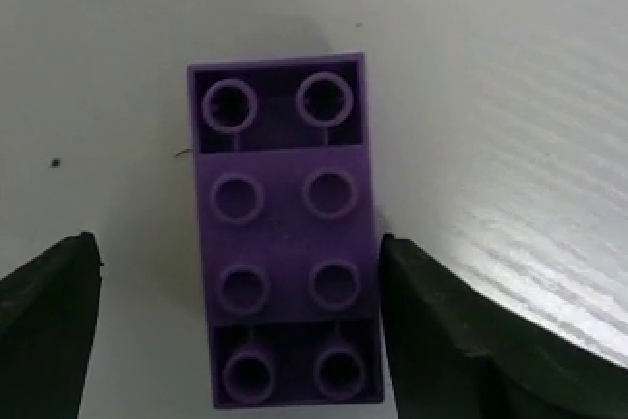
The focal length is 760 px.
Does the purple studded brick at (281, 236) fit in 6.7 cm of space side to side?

Yes

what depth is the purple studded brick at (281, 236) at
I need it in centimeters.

13.5 cm

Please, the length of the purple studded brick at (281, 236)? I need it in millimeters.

62 mm

